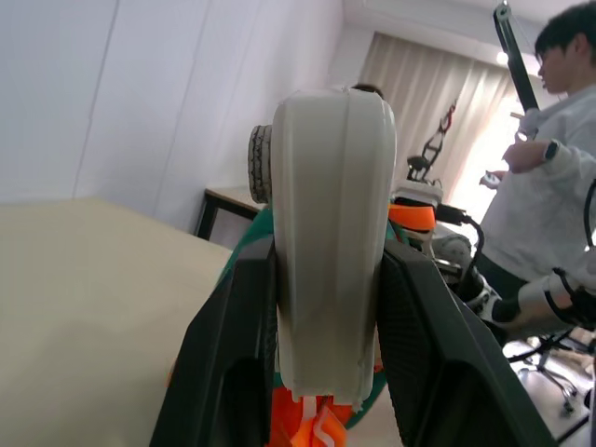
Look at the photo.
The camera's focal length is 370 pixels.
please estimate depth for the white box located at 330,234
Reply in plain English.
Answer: The depth of the white box located at 330,234 is 81 mm.
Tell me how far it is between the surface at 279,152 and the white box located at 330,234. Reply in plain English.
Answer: The surface at 279,152 and the white box located at 330,234 are 21 mm apart.
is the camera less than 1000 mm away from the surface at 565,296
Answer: Yes
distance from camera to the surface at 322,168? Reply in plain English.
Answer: By my estimate, the surface at 322,168 is 79 mm from the camera.
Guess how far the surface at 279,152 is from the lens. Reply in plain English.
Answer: In this image, the depth of the surface at 279,152 is roughly 80 mm.
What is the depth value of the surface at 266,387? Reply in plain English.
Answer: The surface at 266,387 lies at roughly 67 mm from the camera.
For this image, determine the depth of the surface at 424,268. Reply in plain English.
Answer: From the lens, the surface at 424,268 is about 76 mm away.
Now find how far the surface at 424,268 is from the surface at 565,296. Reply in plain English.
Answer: distance from the surface at 565,296 to the surface at 424,268 is roughly 432 mm
